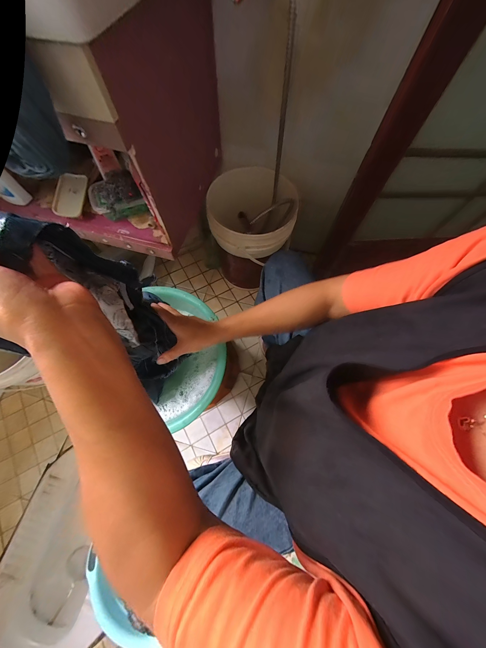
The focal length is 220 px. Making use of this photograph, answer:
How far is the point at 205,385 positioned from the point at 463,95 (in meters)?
0.836

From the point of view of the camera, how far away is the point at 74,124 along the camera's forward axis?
0.339 metres

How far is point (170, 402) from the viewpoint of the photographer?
0.553m

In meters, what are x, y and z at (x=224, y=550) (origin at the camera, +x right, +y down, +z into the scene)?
(-0.014, 0.168, 0.161)

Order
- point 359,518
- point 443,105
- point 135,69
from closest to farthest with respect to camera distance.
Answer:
point 359,518
point 443,105
point 135,69

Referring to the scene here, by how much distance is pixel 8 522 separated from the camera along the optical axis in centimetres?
72.9

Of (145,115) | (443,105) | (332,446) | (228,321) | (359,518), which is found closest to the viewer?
(359,518)

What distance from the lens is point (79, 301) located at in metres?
0.165

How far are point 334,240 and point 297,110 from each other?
16.66 inches

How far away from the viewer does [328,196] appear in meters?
0.948

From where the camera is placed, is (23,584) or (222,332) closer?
(222,332)

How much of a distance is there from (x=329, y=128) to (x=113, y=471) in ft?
3.382

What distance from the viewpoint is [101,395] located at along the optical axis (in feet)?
0.514

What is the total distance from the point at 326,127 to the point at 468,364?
0.906m

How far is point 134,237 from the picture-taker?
0.596 metres

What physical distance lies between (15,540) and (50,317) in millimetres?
1100

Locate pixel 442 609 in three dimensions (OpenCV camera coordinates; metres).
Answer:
(0.095, 0.135, 0.103)

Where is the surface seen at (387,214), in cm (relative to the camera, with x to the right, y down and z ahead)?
(42.6, -32.3, 64.4)

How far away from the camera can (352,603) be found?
4.92 inches

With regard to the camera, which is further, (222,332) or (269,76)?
(269,76)

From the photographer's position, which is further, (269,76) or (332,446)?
(269,76)

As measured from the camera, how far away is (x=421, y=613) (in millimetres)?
105

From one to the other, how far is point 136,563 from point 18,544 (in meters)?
1.041
